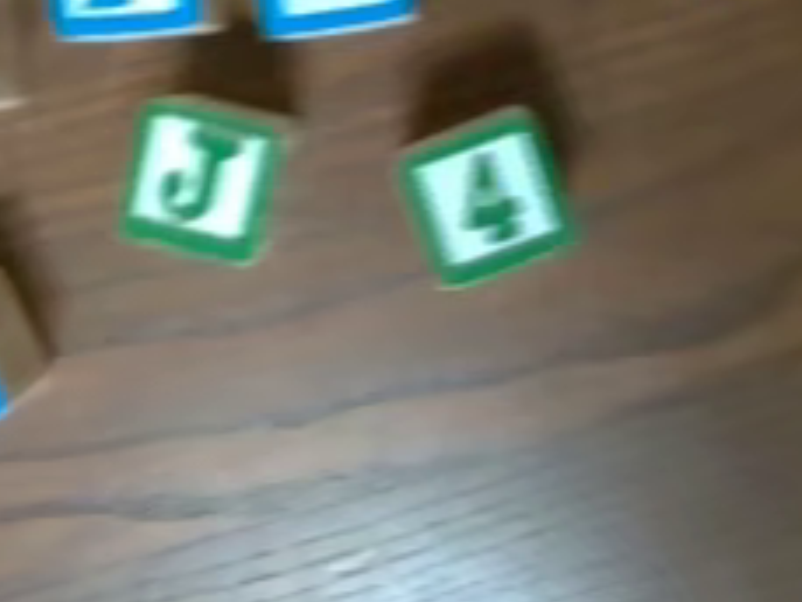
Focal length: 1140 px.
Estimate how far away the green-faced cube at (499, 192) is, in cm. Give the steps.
Physical span ≈ 3.2 cm
Endpoints: (415, 226), (558, 169)
Apparent span = √((558 − 415)² + (226 − 169)²) = 154 px
Distance from the camera = focal length × physical span ÷ apparent span = 1140 × 3.2 ÷ 154 = 23.7 cm
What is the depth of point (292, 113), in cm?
26.6
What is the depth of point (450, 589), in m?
0.279
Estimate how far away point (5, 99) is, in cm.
25.6
